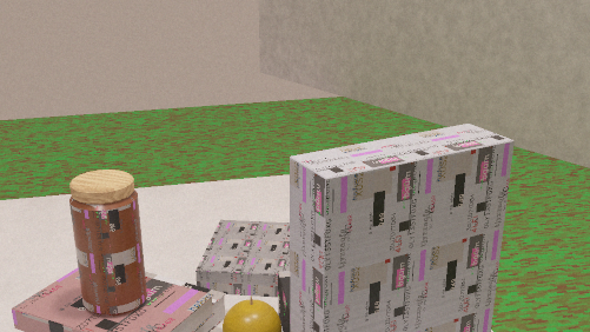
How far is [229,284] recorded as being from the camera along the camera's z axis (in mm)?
944

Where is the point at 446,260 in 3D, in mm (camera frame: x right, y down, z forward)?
(129, 81, 627)

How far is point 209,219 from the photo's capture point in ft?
3.85

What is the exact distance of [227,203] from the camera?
1.24m

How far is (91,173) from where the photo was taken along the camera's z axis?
783 millimetres

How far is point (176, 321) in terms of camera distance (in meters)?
0.78

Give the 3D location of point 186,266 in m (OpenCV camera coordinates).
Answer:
(-0.152, 0.141, 1.023)

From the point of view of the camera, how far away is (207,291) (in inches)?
35.10

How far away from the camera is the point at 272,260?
0.97 metres

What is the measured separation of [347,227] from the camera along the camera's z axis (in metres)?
0.56
